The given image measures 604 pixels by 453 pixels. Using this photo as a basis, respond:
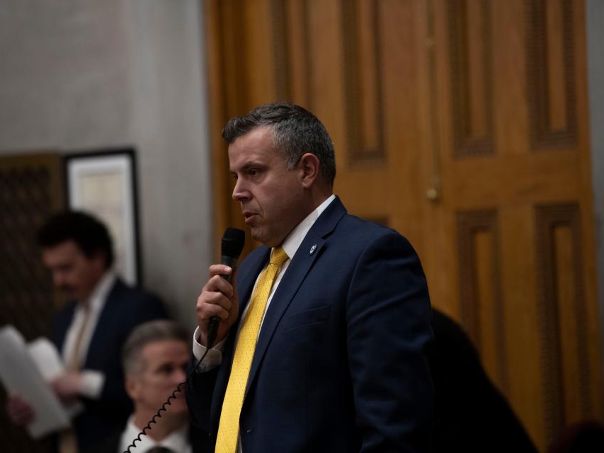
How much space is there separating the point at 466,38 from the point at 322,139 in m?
3.84

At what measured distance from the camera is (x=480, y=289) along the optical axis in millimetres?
8060

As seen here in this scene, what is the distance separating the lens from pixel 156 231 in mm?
9455

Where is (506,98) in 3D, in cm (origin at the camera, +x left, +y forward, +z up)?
(-87, 794, 54)

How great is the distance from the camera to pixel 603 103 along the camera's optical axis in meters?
7.20

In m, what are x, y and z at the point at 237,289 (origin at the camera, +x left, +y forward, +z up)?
(0.16, 4.66, -0.16)

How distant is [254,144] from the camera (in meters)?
4.23

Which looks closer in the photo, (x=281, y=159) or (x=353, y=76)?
(x=281, y=159)

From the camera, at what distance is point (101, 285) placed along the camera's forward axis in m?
8.87

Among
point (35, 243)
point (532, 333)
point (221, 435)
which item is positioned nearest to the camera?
point (221, 435)

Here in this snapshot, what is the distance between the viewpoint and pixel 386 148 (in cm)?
856

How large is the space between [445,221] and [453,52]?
73cm

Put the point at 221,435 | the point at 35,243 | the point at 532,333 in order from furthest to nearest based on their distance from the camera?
the point at 35,243, the point at 532,333, the point at 221,435

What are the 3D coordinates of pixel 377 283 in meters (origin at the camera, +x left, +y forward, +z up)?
(-0.16, 4.01, -0.12)

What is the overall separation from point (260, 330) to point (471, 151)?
3.98 meters

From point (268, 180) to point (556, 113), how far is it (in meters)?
3.69

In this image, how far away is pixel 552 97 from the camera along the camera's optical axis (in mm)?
7743

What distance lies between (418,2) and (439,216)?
0.96 metres

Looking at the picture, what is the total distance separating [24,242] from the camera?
395 inches

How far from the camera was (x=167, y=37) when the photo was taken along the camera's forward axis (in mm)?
9346

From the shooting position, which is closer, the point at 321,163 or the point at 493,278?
the point at 321,163

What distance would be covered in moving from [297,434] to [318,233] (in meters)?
0.54
